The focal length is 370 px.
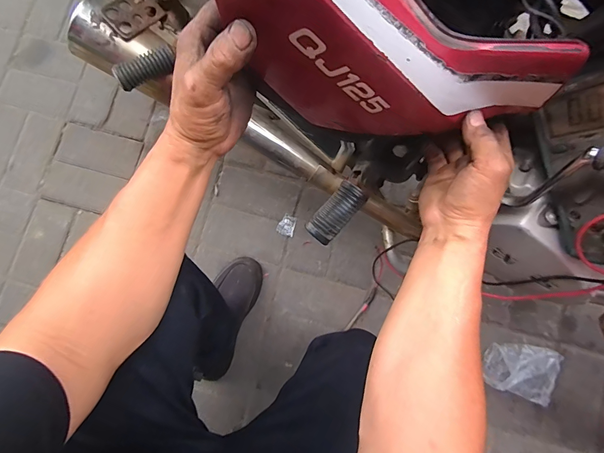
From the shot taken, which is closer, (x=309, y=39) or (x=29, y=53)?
(x=309, y=39)

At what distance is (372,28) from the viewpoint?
0.238 meters

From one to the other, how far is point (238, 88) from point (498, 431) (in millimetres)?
813

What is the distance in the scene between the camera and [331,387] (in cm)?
55.0

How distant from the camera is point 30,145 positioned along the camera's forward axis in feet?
2.799

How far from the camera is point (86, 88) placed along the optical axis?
35.19 inches

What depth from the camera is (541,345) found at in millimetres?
796

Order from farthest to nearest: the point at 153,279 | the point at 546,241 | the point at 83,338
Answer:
the point at 546,241 > the point at 153,279 > the point at 83,338

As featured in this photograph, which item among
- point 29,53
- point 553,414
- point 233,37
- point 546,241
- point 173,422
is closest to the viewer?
point 233,37

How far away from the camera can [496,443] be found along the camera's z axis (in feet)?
2.438

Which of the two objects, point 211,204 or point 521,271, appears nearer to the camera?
point 521,271

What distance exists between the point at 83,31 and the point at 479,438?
63.5 cm

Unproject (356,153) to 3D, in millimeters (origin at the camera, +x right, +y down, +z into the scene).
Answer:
(81, -109, 554)

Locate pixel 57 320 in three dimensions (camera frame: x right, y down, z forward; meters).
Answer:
(-0.188, 0.072, 0.275)

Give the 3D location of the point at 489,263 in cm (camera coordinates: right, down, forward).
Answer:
(23.6, 4.7, 47.4)

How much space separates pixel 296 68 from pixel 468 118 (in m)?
0.391

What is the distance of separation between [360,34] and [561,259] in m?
0.336

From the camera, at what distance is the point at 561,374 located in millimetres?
786

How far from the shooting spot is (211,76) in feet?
0.815

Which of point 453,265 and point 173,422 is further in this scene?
point 173,422

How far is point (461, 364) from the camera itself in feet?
1.018

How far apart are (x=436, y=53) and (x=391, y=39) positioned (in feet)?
0.141

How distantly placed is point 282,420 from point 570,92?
50.4 centimetres
